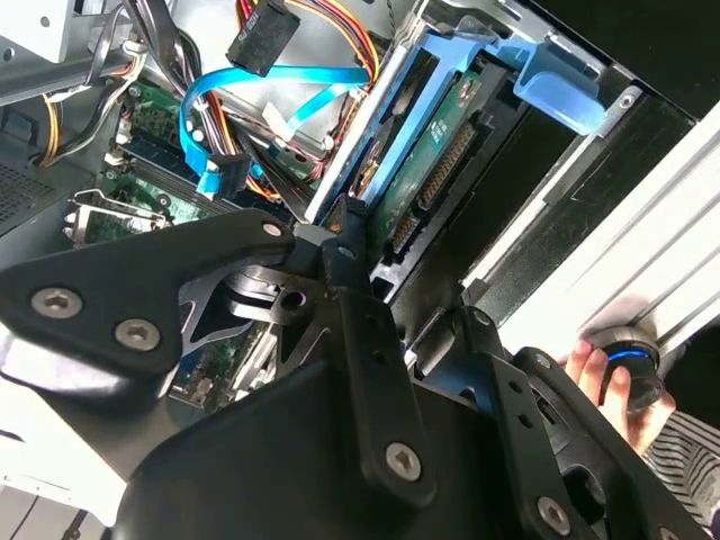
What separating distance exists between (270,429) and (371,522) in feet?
0.064

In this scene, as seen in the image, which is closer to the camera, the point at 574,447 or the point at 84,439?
the point at 84,439

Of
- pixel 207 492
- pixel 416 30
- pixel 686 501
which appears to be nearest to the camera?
pixel 207 492

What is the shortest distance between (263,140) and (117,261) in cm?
23.0

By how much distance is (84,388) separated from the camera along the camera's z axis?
0.063 meters

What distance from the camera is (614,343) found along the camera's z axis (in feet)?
1.355

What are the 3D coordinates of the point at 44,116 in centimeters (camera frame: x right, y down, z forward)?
(-24.1, -11.6, 33.9)

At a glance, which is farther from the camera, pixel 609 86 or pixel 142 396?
pixel 609 86

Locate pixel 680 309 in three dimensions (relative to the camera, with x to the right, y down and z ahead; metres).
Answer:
(0.299, 0.039, 0.410)

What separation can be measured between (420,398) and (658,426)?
0.453 meters

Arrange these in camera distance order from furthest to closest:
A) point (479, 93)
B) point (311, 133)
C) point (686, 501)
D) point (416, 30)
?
point (686, 501), point (311, 133), point (416, 30), point (479, 93)

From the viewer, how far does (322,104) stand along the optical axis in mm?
263

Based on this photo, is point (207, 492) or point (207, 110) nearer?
point (207, 492)

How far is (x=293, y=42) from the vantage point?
311 mm

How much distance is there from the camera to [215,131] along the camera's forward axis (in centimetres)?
27.4

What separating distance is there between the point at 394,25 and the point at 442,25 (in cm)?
14.5

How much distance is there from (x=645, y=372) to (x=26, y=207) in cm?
51.0

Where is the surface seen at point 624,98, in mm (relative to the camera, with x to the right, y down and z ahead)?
(97, -62, 161)

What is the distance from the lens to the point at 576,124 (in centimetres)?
10.6

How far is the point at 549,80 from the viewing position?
0.333ft

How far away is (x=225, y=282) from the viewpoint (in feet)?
0.345

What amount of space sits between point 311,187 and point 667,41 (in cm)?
19.9

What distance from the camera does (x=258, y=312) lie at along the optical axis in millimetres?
106
